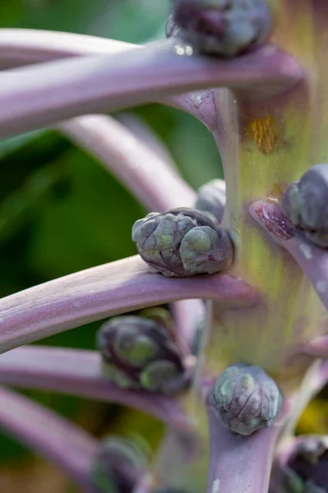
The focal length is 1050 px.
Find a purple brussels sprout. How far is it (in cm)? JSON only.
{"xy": [182, 242], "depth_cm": 25.5}
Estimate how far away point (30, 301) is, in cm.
25.2
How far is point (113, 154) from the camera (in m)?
0.34
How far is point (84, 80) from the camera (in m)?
0.20
